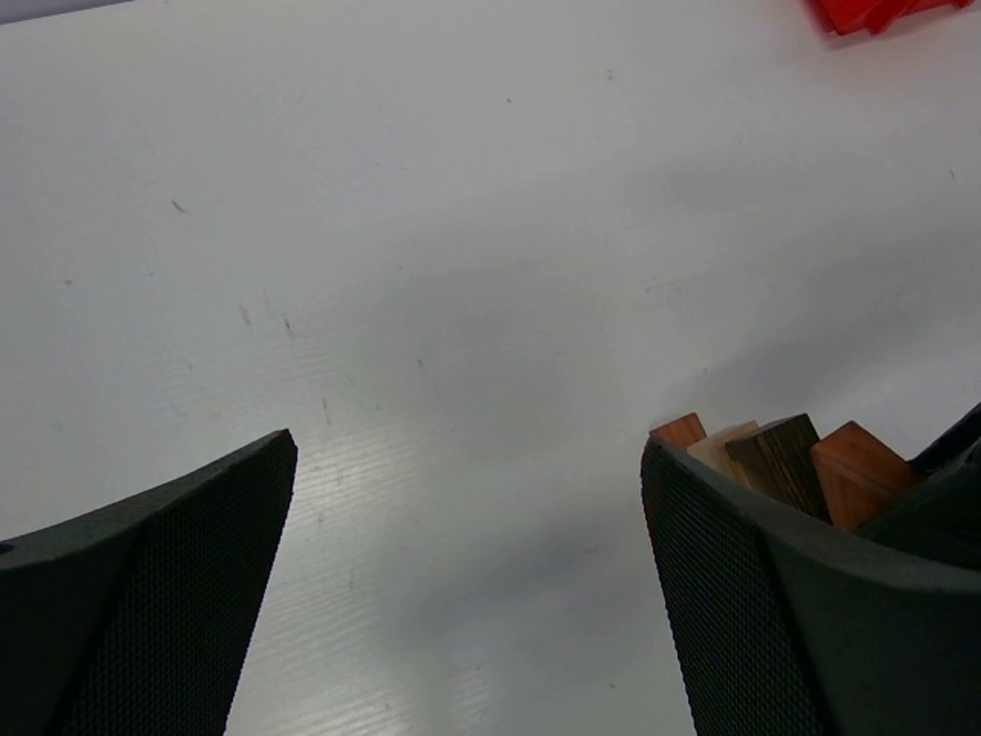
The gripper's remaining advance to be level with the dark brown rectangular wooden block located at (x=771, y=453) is 63 millimetres.
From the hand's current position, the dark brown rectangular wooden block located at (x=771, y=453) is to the right.
